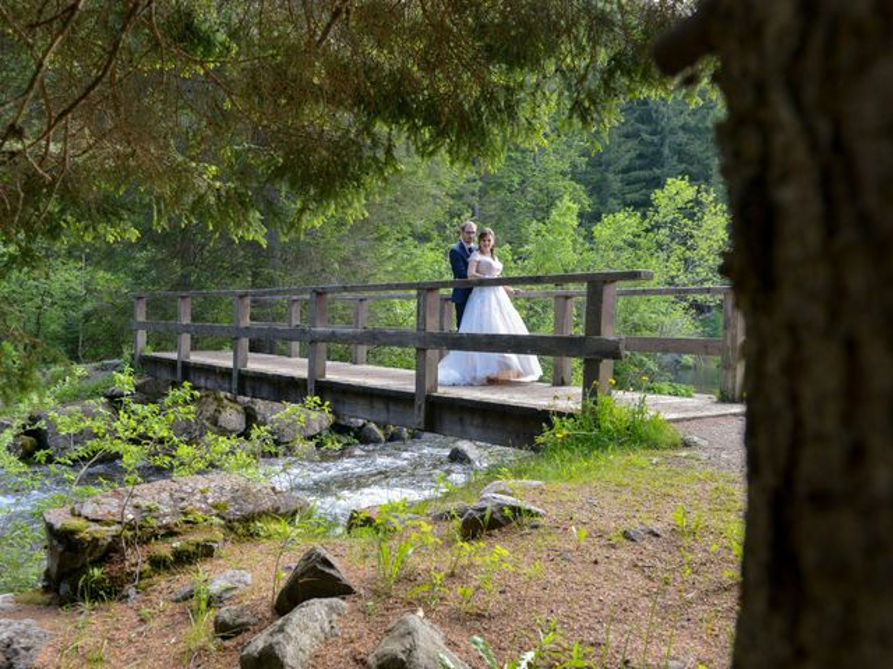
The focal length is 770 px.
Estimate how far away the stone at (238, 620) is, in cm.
328.9
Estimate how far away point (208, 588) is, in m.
3.754
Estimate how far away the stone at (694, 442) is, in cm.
641.0
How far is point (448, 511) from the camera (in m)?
4.527
